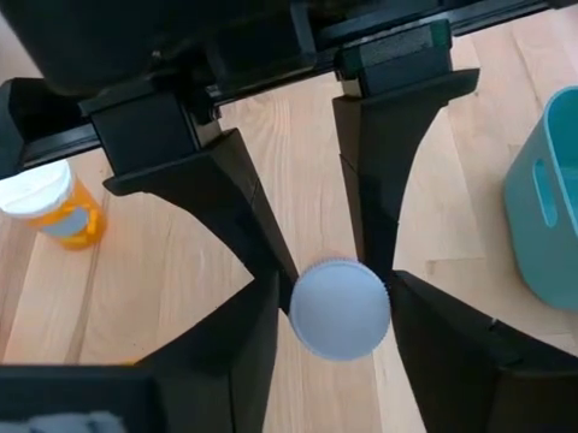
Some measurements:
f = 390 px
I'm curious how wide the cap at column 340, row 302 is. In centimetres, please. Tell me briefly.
Looks like 2.6 cm.

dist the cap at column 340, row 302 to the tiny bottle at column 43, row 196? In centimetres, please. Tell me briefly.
Roughly 19.9 cm.

